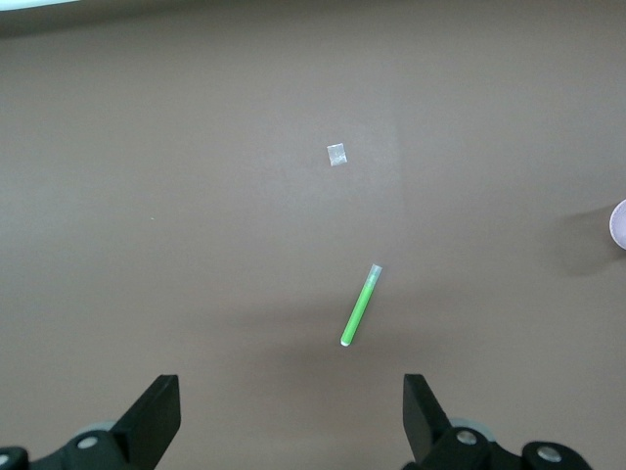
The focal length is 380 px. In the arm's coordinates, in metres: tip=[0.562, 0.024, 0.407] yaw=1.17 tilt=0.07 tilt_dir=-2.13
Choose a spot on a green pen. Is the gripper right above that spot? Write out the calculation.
Green pen: pixel (368, 288)
Where the gripper would land: (329, 258)
Error right in the picture ~ 0.058 m
Error up in the picture ~ -0.045 m
Picture right, in the arm's axes = (cos(yaw), sin(yaw)) = (cos(1.17), sin(1.17)) = (0.390, 0.921)
Picture up, in the arm's axes = (-sin(yaw), cos(yaw)) = (-0.921, 0.390)
Move = error right * picture right + error up * picture up = 0.058 * (0.390, 0.921) + (-0.045) * (-0.921, 0.390) = (0.064, 0.036) m
New position = tip + move = (0.562, 0.024) + (0.064, 0.036) = (0.626, 0.060) m
Distance to move = sqrt(0.064**2 + 0.036**2) = 0.073 m
Lined up (within 0.02 m)? 0.073 >= 0.02, so no
